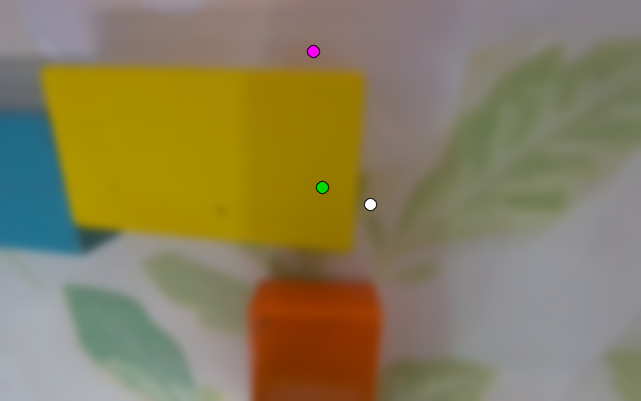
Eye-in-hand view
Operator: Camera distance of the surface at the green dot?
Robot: Roughly 6.3 centimetres.
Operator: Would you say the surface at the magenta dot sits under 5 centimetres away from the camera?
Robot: No
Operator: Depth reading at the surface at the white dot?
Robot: It's about 7.6 centimetres away.
